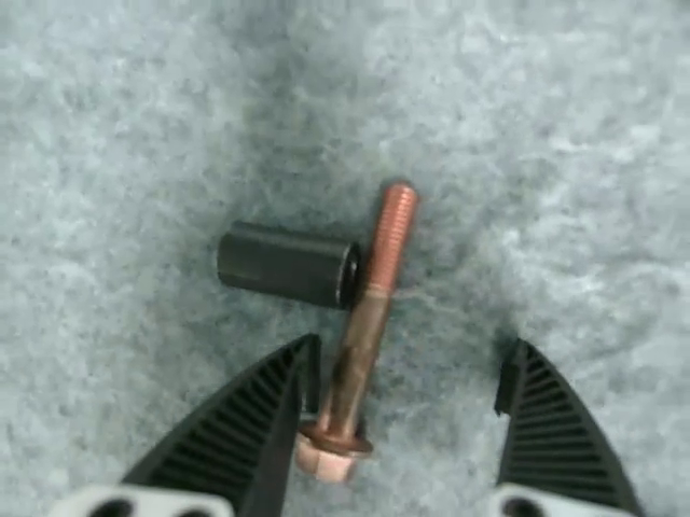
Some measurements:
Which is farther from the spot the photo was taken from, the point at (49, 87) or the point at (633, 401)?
The point at (49, 87).
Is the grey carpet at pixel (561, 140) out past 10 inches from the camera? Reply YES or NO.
NO.
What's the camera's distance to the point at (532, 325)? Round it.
5 inches.
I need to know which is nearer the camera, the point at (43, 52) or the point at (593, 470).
The point at (593, 470).
